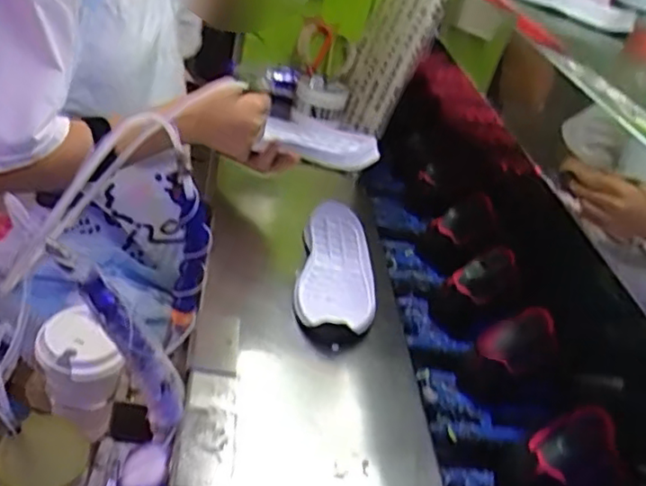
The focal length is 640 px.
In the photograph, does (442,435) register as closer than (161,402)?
No

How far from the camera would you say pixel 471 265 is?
33.89 inches

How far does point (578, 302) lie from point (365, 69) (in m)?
0.619

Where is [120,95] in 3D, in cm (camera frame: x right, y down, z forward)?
(-24.2, -17.6, 77.0)

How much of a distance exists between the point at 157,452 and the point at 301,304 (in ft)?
0.797

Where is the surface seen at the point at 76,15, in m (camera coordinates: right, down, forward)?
(-0.253, -0.233, 0.660)

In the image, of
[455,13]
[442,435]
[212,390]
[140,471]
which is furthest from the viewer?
[455,13]

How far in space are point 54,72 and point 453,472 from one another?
56.6 centimetres

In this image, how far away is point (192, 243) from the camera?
656 millimetres

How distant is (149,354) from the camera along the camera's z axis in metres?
0.539

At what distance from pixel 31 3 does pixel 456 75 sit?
1.664 m

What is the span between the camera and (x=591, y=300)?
3.563ft

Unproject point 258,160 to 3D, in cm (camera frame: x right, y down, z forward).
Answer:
(-9.1, -11.6, 90.9)

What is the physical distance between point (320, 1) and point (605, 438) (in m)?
1.106

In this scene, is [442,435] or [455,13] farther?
[455,13]

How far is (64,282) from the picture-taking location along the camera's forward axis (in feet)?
2.783

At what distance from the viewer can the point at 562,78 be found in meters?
1.422

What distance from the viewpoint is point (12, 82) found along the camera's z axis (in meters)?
0.610

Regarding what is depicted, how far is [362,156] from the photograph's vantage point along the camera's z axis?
847 mm

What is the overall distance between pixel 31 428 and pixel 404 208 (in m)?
0.757

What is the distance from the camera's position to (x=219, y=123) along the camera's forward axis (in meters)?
0.769

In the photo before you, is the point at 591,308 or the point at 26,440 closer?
the point at 26,440

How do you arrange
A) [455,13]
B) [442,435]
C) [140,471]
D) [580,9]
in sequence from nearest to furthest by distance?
[140,471] → [442,435] → [455,13] → [580,9]
